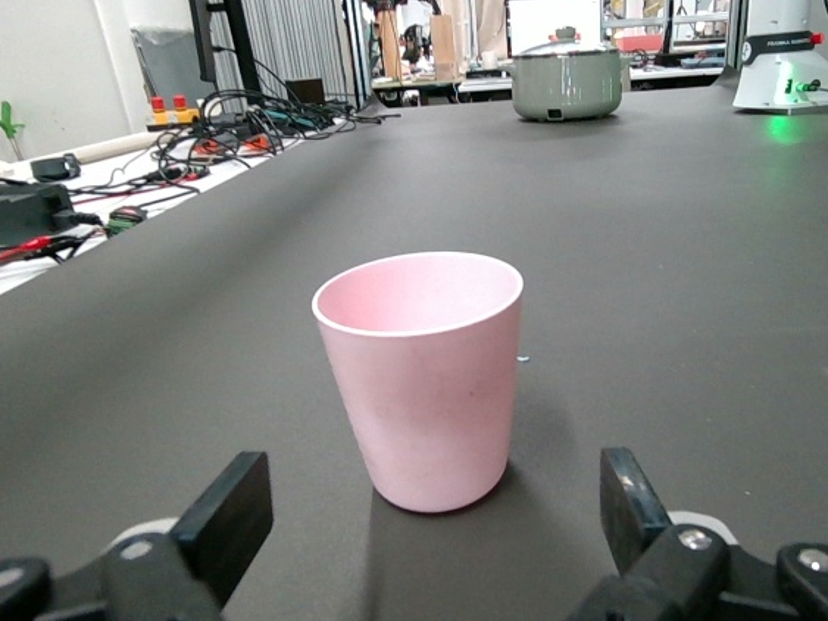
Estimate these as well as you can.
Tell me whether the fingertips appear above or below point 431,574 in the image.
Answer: above
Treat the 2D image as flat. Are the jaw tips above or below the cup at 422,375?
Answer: below
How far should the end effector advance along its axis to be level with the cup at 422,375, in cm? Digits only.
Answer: 2.0
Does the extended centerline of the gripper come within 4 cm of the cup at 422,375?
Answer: yes
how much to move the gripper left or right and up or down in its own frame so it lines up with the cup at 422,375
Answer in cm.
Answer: 0.6 to the left / 2.8 up
